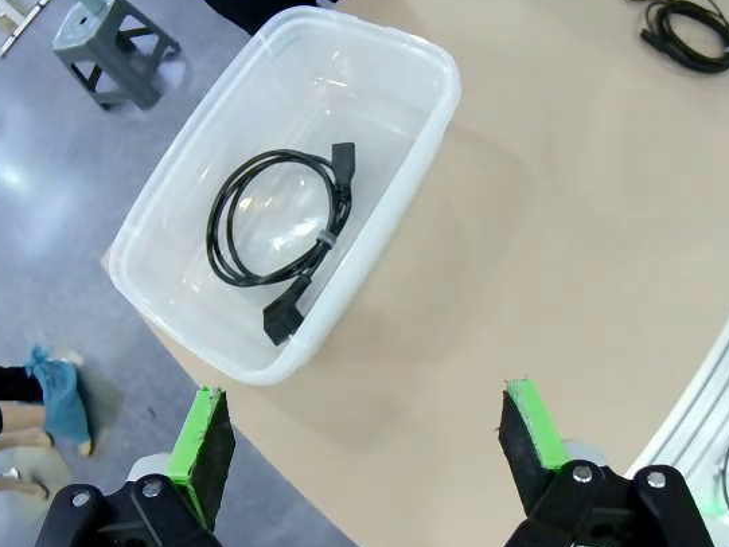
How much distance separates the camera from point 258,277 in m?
0.463

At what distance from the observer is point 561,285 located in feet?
1.456

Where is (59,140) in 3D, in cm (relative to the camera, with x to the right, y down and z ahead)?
(-137.9, -60.0, 185.1)

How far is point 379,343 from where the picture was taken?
1.522 ft

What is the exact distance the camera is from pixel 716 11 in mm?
473

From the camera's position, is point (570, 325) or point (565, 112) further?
point (565, 112)

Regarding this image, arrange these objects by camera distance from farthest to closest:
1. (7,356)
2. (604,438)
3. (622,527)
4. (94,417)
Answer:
1. (7,356)
2. (94,417)
3. (604,438)
4. (622,527)

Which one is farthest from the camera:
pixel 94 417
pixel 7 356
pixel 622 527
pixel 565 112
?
pixel 7 356

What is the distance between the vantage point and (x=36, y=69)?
205.3 centimetres

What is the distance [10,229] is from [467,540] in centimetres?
225.9

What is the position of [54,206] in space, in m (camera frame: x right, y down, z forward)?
(-1.314, -0.283, 1.766)

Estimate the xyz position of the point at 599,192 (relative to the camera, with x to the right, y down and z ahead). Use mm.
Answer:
(240, -82, 456)

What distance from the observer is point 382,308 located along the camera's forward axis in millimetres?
471

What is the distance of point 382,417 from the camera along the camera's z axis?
17.58 inches

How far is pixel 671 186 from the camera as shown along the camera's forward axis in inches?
17.39

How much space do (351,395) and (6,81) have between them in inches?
115.10

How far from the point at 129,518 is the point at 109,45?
1824 mm

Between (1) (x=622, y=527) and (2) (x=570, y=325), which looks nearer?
(1) (x=622, y=527)

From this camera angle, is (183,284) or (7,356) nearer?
(183,284)

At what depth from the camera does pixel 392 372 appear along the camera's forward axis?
1.493 ft

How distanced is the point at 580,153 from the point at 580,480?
1.485 ft

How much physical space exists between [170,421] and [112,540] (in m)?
1.541
